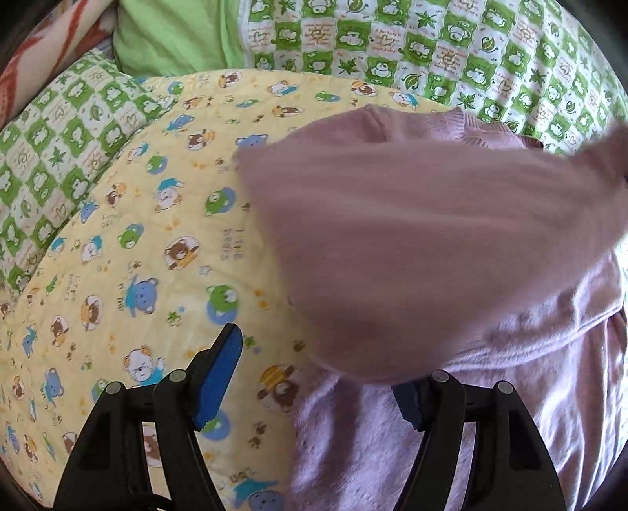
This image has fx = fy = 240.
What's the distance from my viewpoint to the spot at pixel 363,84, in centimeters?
The spot at pixel 363,84 sits about 23.6 cm away.
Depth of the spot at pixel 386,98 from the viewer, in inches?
Looks like 9.1 in.
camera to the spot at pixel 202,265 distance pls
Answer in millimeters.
I'd estimate 148 mm.
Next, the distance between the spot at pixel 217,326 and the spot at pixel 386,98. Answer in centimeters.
About 29.4 cm.
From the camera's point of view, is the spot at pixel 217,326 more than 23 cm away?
Nope
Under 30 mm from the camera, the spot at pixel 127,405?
Nope
